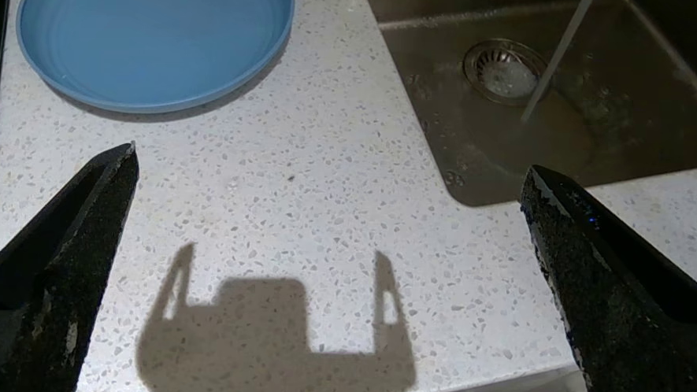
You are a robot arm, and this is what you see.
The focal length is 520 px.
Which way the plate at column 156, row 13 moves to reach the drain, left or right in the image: right.
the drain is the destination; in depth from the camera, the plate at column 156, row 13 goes farther
